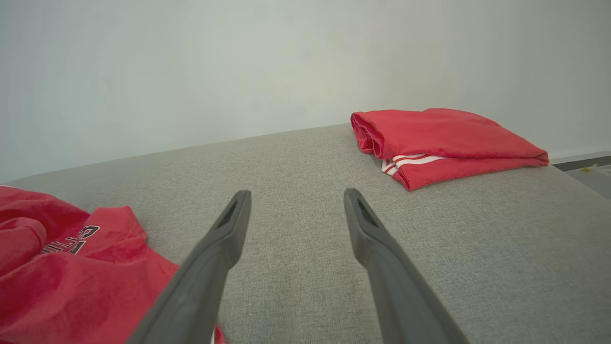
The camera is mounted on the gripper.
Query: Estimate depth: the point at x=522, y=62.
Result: Approximately 54.6 cm
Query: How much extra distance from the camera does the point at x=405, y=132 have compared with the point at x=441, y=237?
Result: Approximately 9.3 cm
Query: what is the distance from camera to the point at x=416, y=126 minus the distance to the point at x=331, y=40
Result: Approximately -19.8 cm
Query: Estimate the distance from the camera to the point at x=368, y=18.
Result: Approximately 48.6 cm
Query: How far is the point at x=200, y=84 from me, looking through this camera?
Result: Approximately 53.2 cm
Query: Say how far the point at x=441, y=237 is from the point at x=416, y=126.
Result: Approximately 15.9 cm
